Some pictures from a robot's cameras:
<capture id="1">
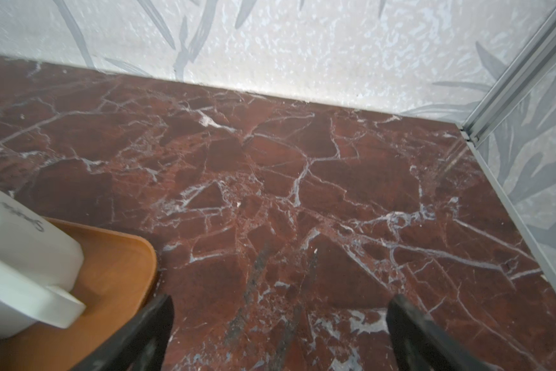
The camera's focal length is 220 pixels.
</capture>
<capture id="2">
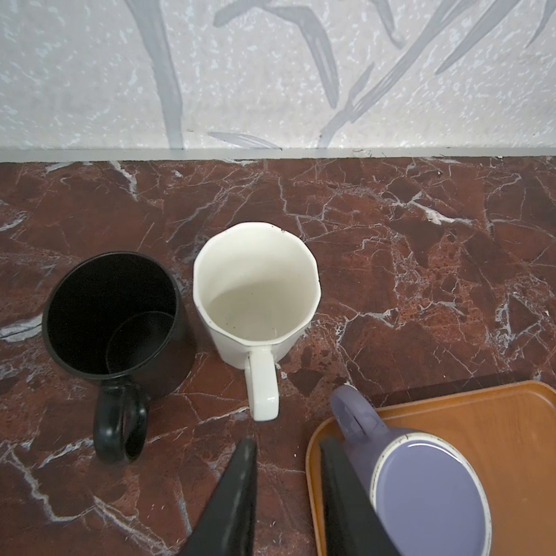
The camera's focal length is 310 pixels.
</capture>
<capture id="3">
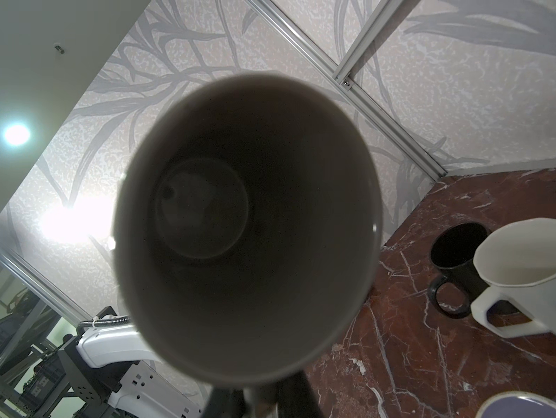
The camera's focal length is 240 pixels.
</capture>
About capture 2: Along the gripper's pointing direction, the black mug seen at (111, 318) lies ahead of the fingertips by 161 millimetres.
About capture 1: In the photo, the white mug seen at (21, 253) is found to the left of the gripper.
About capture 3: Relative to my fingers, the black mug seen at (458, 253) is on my right.
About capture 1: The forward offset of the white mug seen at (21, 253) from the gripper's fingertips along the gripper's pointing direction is 59 millimetres.
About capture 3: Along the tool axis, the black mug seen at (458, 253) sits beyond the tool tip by 244 millimetres.
